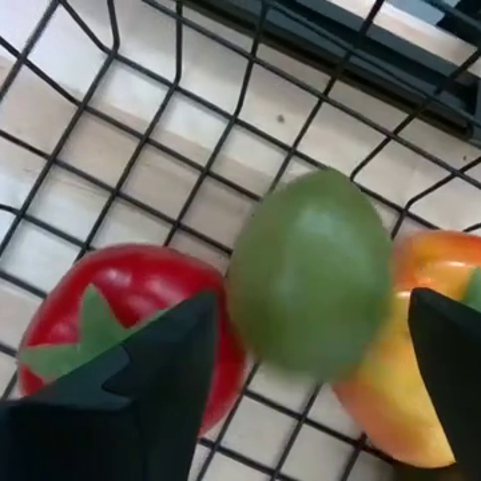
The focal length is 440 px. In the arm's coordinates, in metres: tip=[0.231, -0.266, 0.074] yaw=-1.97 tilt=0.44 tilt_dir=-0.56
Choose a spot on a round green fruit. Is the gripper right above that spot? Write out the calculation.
Round green fruit: pixel (307, 278)
Going straight down, the gripper lands at: (323, 310)
Offset right in the picture: about -0.004 m
Offset up in the picture: about 0.009 m
Picture right, in the arm's axes = (cos(yaw), sin(yaw)) = (cos(-1.97), sin(-1.97)) = (-0.389, -0.921)
Picture up, in the arm's axes = (-sin(yaw), cos(yaw)) = (0.921, -0.389)
Move = offset right * picture right + offset up * picture up = -0.004 * (-0.389, -0.921) + 0.009 * (0.921, -0.389) = (0.010, 0.000) m
New position = tip + move = (0.231, -0.266) + (0.010, 0.000) = (0.241, -0.266) m
Length of the move = sqrt(0.010^2 + 0.000^2) = 0.010 m
Lined up (within 0.02 m)? 0.010 < 0.02, so yes
